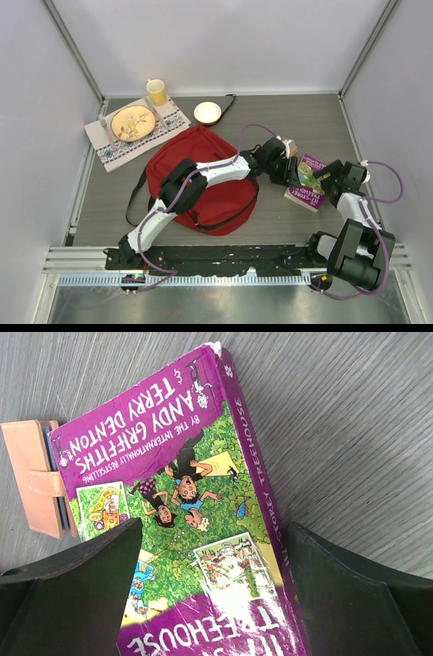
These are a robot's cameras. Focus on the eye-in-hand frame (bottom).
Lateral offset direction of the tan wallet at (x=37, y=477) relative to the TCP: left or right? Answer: left
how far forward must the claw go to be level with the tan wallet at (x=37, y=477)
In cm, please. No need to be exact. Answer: 7
